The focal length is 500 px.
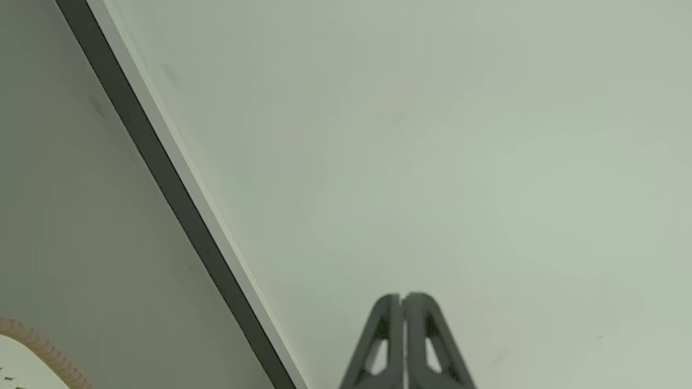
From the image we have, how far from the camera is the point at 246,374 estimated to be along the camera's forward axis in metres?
0.87

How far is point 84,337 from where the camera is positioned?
596mm

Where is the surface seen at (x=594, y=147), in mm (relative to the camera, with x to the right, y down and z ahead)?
(314, -61, 612)

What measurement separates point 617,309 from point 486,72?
0.41 m

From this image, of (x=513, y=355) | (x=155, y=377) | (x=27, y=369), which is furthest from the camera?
(x=513, y=355)

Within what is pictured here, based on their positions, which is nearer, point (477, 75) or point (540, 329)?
point (477, 75)

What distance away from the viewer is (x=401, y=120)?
65.6 cm

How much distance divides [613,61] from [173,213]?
0.64m

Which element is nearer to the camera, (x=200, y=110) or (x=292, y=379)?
(x=200, y=110)

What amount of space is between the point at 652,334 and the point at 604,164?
0.31 meters

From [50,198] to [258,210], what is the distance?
0.871 feet

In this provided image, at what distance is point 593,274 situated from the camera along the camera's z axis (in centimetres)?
68.6

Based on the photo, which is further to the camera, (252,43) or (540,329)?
(540,329)

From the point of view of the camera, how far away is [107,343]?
62.6cm

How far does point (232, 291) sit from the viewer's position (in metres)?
0.84

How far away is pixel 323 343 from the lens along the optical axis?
86.1cm

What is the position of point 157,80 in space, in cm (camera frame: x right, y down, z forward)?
(-24.7, -14.9, 70.7)

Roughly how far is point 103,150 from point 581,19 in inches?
24.24

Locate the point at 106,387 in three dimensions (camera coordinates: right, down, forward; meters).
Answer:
(-0.294, 0.237, 0.604)

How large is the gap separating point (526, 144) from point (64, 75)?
0.59 metres

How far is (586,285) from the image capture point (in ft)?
2.28

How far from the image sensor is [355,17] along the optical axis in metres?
0.61

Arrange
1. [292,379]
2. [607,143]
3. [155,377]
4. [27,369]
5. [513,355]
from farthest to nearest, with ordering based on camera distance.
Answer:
[292,379]
[513,355]
[155,377]
[607,143]
[27,369]
